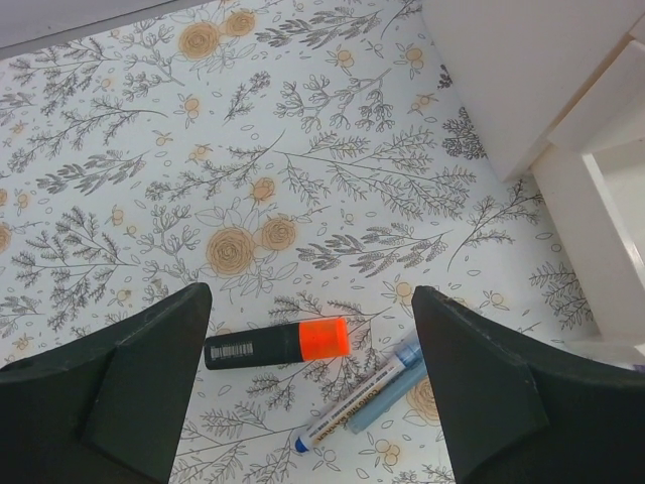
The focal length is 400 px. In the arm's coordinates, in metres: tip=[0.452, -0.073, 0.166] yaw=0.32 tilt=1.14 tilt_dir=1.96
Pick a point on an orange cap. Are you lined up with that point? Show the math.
Orange cap: at (324, 337)
Spot straight below the gripper: (339, 318)
Offset right in the image ≈ -0.011 m
Offset up in the image ≈ -0.013 m
Image right, in the arm's axes = (cos(yaw), sin(yaw)) = (cos(0.32), sin(0.32)) = (0.949, 0.315)
Image up, in the arm's axes = (-sin(yaw), cos(yaw)) = (-0.315, 0.949)
Move = offset right * image right + offset up * image up = -0.011 * (0.949, 0.315) + (-0.013) * (-0.315, 0.949) = (-0.006, -0.016) m
Target = tip + move = (0.452, -0.073) + (-0.006, -0.016) = (0.446, -0.089) m
Distance to move = sqrt((-0.006)^2 + (-0.016)^2) = 0.017 m
Lined up (within 0.02 m)? 0.017 < 0.02, so yes
